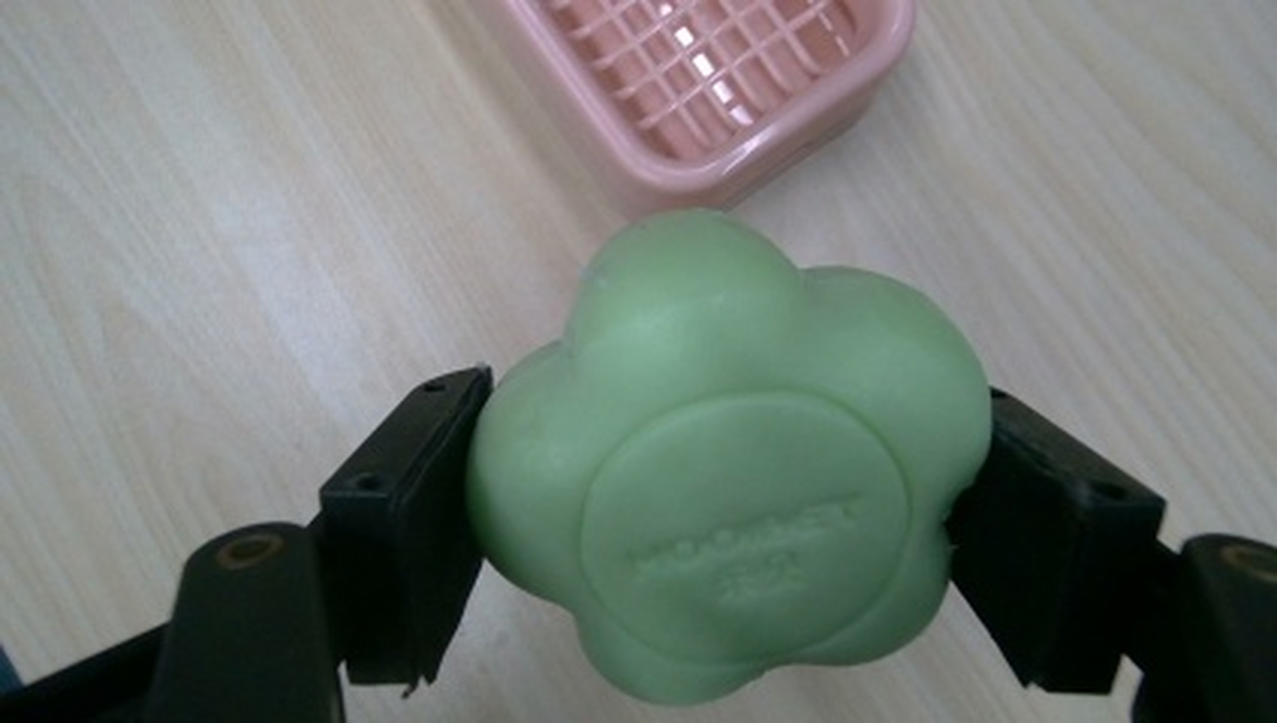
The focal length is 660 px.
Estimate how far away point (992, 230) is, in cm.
18.7
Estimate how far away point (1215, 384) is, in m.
0.19
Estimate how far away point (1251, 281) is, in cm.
18.7
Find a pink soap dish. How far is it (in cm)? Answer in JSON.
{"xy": [697, 88], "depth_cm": 17.3}
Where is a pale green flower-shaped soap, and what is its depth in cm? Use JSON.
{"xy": [730, 450], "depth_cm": 6.7}
